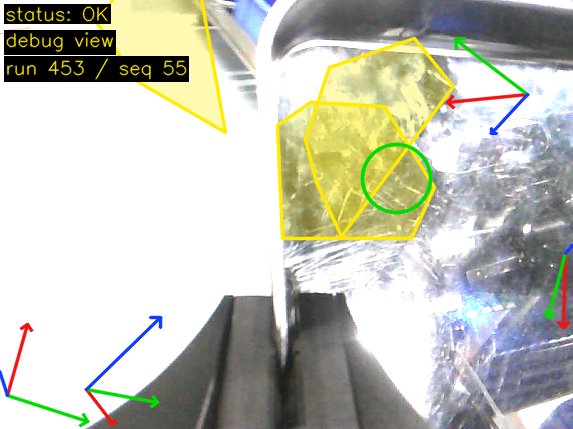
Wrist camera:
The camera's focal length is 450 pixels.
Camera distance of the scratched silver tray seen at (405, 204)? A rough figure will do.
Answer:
17 centimeters
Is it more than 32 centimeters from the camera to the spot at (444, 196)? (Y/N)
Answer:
N
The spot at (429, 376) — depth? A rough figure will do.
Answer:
17 centimeters
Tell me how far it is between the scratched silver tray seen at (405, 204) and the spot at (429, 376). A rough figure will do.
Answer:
6 centimeters
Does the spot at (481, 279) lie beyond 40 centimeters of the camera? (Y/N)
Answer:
N
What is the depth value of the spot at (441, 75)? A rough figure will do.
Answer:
17 centimeters
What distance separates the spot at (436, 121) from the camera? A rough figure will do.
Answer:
16 centimeters
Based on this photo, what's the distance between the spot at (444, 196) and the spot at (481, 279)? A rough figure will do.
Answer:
3 centimeters
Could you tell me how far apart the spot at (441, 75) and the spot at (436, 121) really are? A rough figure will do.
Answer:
2 centimeters
